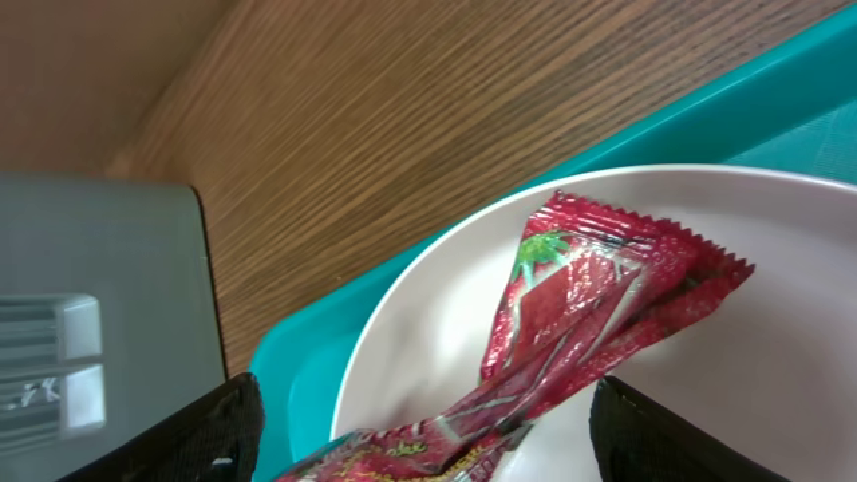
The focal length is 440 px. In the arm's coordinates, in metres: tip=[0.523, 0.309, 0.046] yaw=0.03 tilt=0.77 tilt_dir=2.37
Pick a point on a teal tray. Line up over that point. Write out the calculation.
Teal tray: at (769, 118)
Where the gripper would land: (516, 363)
Error right in the image ≈ 0.067 m
Error up in the image ≈ 0.063 m
Image right, in the arm's axes = (cos(yaw), sin(yaw)) = (cos(0.03), sin(0.03)) = (1.000, 0.030)
Image up, in the arm's axes = (-sin(yaw), cos(yaw)) = (-0.030, 1.000)
Move = error right × image right + error up × image up = 0.067 × (1.000, 0.030) + 0.063 × (-0.030, 1.000) = (0.065, 0.065) m
Target = tip + move = (0.523, 0.309) + (0.065, 0.065) = (0.588, 0.374) m
Distance to move = √(0.065² + 0.065²) = 0.092 m
Lined up before moving (within 0.02 m)? 0.092 ≥ 0.02, so no
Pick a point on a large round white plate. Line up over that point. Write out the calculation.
Large round white plate: at (751, 374)
Where the gripper would land: (516, 363)
Error right in the image ≈ 0.060 m
Error up in the image ≈ 0.004 m
Image right, in the arm's axes = (cos(yaw), sin(yaw)) = (cos(0.03), sin(0.03)) = (1.000, 0.030)
Image up, in the arm's axes = (-sin(yaw), cos(yaw)) = (-0.030, 1.000)
Move = error right × image right + error up × image up = 0.060 × (1.000, 0.030) + 0.004 × (-0.030, 1.000) = (0.060, 0.006) m
Target = tip + move = (0.523, 0.309) + (0.060, 0.006) = (0.583, 0.315) m
Distance to move = √(0.060² + 0.006²) = 0.060 m
Lined up before moving (within 0.02 m)? 0.060 ≥ 0.02, so no
